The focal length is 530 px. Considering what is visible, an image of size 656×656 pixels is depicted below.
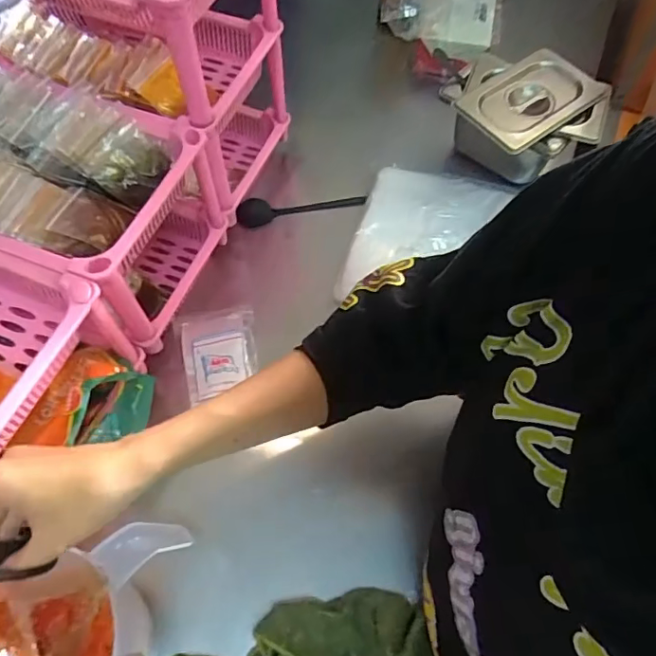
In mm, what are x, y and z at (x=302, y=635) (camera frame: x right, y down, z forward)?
(-23, 280, 486)

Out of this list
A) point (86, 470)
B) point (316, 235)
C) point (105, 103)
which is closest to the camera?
point (86, 470)

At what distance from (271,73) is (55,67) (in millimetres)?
268

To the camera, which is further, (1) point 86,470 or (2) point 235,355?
(2) point 235,355

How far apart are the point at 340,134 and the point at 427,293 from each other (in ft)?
1.806

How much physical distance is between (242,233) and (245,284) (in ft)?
0.316

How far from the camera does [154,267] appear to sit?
0.714m

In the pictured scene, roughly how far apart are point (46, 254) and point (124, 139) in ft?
0.490

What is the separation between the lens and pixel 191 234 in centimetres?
73.3

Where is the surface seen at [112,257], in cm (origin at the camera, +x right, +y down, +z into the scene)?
(-19.7, -6.4, 48.8)

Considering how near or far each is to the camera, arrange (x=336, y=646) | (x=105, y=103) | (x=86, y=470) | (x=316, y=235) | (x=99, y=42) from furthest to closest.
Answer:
(x=316, y=235) → (x=99, y=42) → (x=105, y=103) → (x=336, y=646) → (x=86, y=470)

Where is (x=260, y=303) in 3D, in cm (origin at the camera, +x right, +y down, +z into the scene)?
(-10.7, -3.8, 84.5)

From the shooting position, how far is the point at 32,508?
0.318 meters

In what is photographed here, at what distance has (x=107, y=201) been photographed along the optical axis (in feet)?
1.838

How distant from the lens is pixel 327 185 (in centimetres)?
87.0

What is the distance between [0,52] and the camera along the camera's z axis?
0.611m

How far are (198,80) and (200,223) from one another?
0.205 meters

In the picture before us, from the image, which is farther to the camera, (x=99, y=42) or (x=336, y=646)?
(x=99, y=42)

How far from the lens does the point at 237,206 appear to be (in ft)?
2.307

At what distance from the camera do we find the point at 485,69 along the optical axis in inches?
28.58

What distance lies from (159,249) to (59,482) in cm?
44.4

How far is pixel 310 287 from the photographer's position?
0.854m

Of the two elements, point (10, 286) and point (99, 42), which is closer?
point (10, 286)
